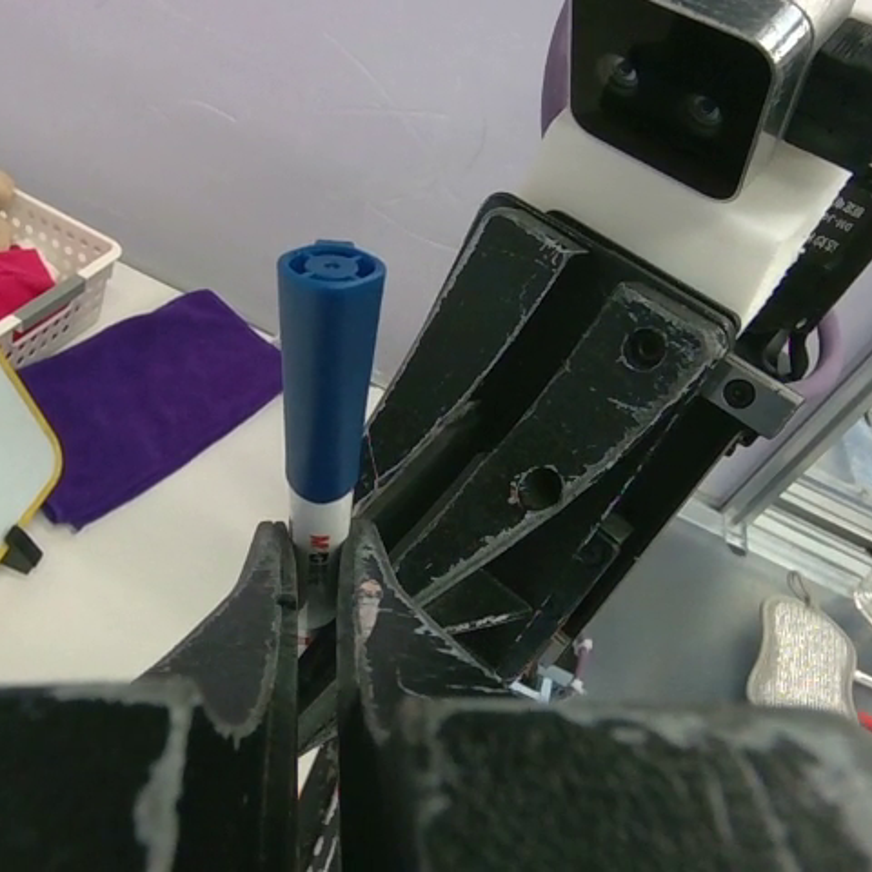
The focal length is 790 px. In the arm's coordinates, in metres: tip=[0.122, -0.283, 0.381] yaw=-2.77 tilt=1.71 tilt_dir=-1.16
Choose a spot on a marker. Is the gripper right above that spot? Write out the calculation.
Marker: pixel (327, 273)
Going straight down, the gripper lands: below the picture
Offset right in the picture ≈ -0.017 m
Offset up in the picture ≈ -0.015 m (measured in the arm's xy plane; from this camera angle, the point appears above the landing spot)
Picture right, in the arm's axes = (cos(yaw), sin(yaw)) = (cos(-2.77), sin(-2.77)) = (-0.932, -0.363)
Picture up, in the arm's axes = (-sin(yaw), cos(yaw)) = (0.363, -0.932)
Move = offset right · picture right + offset up · picture up = -0.017 · (-0.932, -0.363) + (-0.015) · (0.363, -0.932) = (0.010, 0.020) m
Goal = tip + move = (0.122, -0.283) + (0.010, 0.020) = (0.132, -0.263) m
Distance to move = √(0.010² + 0.020²) = 0.022 m
Lined up (within 0.02 m)? 0.022 ≥ 0.02, so no
